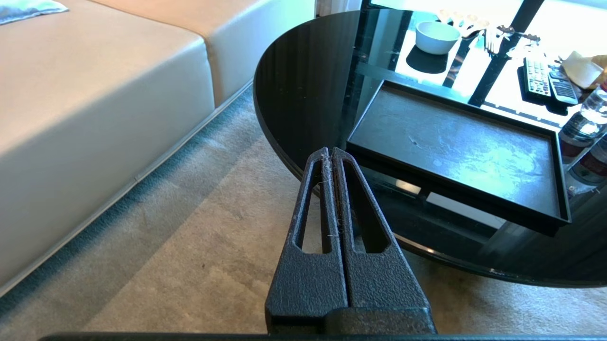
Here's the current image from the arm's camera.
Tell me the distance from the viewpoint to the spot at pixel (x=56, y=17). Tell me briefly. About 875 mm.
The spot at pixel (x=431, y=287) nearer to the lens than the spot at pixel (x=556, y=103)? no
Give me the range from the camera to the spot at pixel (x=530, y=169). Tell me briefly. 536 mm from the camera.
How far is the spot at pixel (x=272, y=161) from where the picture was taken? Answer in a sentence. It's roughly 1138 mm from the lens.
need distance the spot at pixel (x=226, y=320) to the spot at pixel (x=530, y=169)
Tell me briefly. Just about 724 mm.
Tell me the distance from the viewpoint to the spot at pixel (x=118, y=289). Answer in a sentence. It's 796 mm away.
